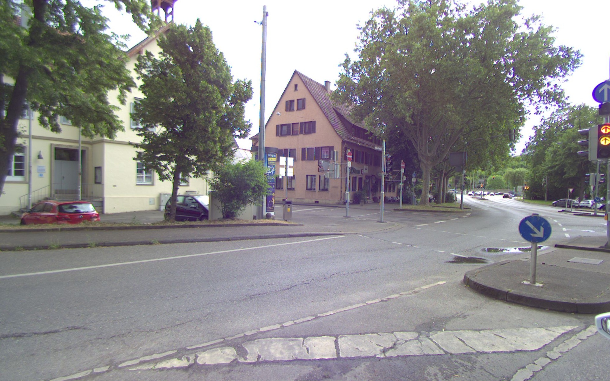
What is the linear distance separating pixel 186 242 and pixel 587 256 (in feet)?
32.1

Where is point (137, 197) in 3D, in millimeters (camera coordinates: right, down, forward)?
(-11873, 287, 21871)

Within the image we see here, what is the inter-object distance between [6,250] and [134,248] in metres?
2.47

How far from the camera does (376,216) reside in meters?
18.8

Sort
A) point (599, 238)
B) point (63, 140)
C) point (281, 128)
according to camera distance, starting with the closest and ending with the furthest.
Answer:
point (599, 238) < point (63, 140) < point (281, 128)

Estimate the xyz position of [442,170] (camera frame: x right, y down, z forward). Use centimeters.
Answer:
(1944, -313, 4517)

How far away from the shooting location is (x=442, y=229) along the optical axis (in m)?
12.6

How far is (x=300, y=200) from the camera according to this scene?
3447 cm

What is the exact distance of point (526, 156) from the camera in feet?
242

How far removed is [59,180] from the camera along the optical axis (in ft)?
69.8

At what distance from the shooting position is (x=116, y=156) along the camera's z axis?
68.3 ft

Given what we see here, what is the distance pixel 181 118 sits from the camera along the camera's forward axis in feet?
37.6

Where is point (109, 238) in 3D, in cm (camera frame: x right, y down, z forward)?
(-486, 109, 770)

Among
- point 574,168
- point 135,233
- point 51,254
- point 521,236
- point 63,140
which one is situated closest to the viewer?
point 521,236

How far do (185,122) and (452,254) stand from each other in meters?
9.52

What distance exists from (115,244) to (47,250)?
1282 mm

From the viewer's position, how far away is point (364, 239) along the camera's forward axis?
9.73 meters

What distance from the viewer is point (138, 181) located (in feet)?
72.7

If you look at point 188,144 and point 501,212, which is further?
point 501,212

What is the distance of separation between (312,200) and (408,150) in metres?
12.6

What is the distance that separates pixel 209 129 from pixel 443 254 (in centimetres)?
766

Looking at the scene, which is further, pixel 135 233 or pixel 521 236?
pixel 135 233

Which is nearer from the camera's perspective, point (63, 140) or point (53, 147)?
point (63, 140)
